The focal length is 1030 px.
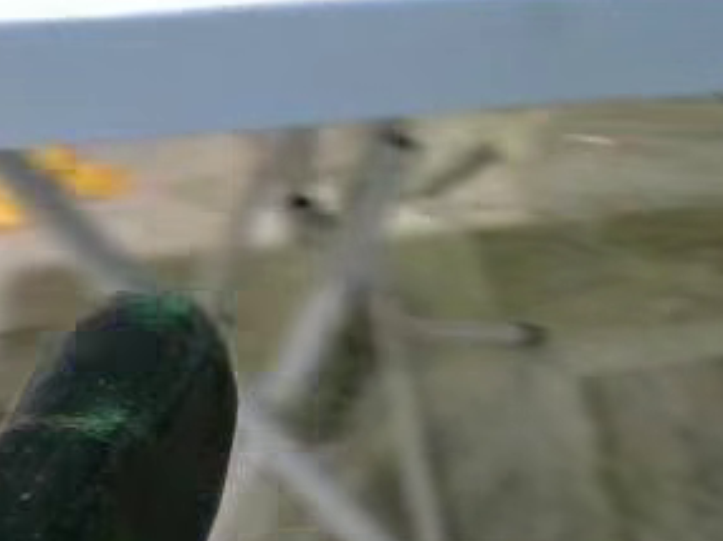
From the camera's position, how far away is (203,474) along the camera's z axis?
3.69 inches

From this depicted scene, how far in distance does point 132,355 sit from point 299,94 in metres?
0.220

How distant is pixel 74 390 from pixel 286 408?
62.6 cm

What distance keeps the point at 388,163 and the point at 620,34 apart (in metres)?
0.293

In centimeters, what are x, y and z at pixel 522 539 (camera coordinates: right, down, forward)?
(15.4, 26.0, 97.2)

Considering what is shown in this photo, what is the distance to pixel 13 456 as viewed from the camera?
0.072 meters

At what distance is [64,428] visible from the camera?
0.248 feet

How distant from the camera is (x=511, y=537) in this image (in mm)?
975

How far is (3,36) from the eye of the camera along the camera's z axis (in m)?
0.289

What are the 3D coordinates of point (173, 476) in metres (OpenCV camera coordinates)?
(-0.015, 0.017, 0.085)

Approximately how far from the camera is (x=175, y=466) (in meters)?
0.085

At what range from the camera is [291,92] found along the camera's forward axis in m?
0.299

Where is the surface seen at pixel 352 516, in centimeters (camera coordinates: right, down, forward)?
(-0.6, 17.7, 73.5)

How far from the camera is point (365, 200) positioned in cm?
60.9

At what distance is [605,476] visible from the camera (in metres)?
1.022
